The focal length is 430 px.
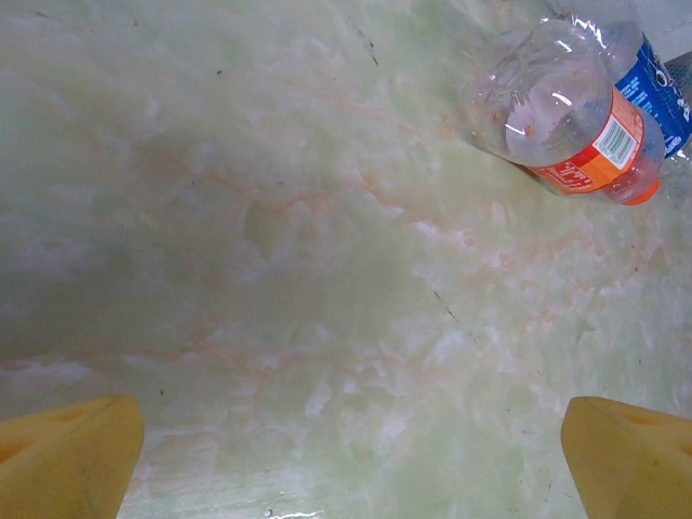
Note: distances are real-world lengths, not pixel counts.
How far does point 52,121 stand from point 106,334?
61 mm

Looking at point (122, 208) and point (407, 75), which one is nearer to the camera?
point (122, 208)

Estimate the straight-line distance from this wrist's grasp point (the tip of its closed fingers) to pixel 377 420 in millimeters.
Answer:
81

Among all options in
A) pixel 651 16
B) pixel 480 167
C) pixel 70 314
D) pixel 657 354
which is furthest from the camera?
pixel 657 354

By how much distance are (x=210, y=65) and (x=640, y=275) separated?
0.349 meters

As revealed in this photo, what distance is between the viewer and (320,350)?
0.157 metres

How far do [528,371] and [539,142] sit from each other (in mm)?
121

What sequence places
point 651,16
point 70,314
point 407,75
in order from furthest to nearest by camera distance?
point 651,16
point 407,75
point 70,314

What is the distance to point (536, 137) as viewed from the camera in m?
0.200

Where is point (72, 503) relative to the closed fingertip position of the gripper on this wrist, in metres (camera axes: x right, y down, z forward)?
(-0.048, 0.013, -0.022)

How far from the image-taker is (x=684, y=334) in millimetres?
373

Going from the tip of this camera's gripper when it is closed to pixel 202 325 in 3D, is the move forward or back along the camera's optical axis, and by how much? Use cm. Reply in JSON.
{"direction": "forward", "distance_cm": 3.8}

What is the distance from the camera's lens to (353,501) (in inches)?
6.16

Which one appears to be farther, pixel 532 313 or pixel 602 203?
pixel 602 203

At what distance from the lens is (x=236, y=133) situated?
0.149 metres

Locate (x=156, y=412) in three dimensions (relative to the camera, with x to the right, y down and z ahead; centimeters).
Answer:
(-5.5, 4.5, 12.3)

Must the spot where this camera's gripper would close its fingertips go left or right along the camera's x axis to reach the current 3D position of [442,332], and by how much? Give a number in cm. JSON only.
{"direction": "right", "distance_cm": 4.4}

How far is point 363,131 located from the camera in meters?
0.185

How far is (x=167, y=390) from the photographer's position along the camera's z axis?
0.410 ft

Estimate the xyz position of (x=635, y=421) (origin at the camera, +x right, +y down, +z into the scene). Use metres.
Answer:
(0.052, 0.029, 0.076)

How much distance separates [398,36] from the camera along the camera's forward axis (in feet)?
0.676

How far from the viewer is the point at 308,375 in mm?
153

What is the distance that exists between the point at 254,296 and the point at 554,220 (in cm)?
20.8

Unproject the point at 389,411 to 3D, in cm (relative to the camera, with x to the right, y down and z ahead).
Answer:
(1.8, 6.2, 17.2)

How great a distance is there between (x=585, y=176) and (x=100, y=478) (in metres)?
0.241

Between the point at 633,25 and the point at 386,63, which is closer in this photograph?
the point at 386,63

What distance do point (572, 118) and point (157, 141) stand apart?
0.174m
